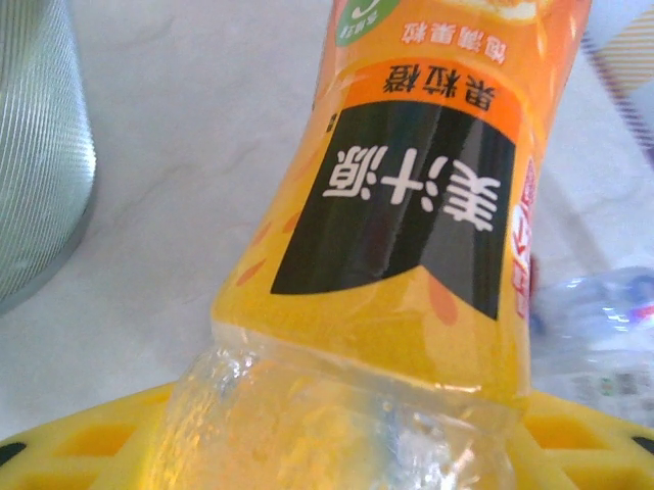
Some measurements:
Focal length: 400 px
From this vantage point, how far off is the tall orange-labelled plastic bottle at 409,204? I'd say 6.7 centimeters.
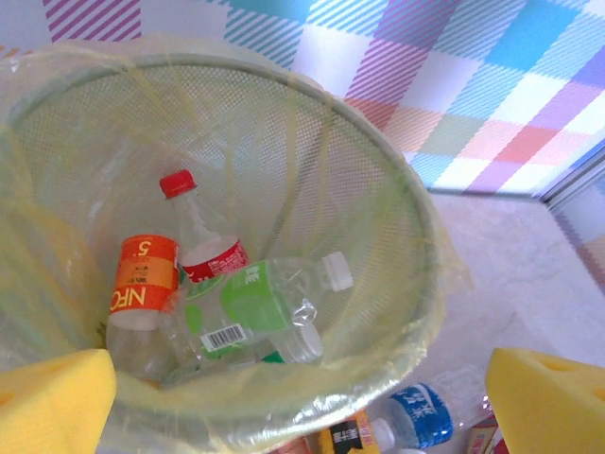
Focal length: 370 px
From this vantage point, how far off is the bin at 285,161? I'd say 34.5 centimeters.
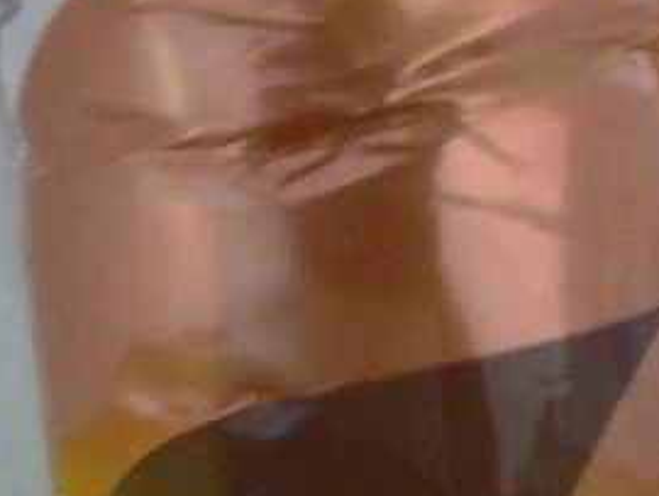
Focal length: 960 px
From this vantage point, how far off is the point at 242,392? I'd say 6.3 centimeters.
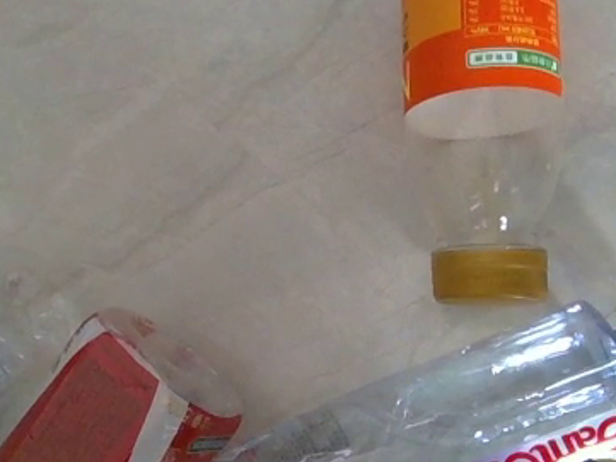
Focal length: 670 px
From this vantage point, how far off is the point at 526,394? I'd say 22.2 centimeters.
